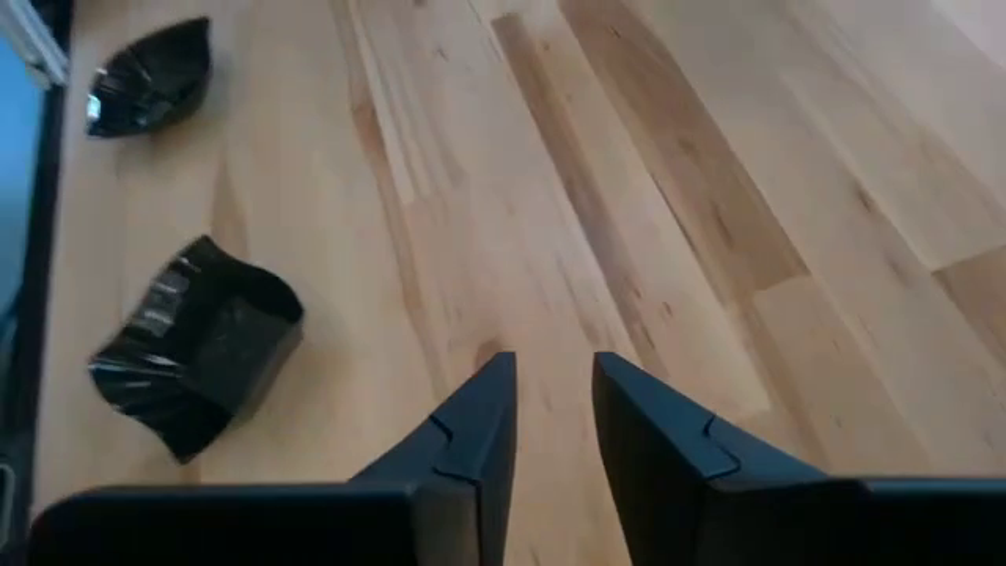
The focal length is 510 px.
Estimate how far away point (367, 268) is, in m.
0.282
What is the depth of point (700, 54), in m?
0.292
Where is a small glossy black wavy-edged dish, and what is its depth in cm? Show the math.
Pixel: (151, 80)
Endpoints: (86, 107), (209, 60)
Apparent span = sqrt((209 - 86)^2 + (107 - 60)^2) = 132 px
Real span: about 8.8 cm
Depth = focal length * real span / apparent span = 510 * 8.8 / 132 = 34.0 cm
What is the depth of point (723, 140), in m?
0.269
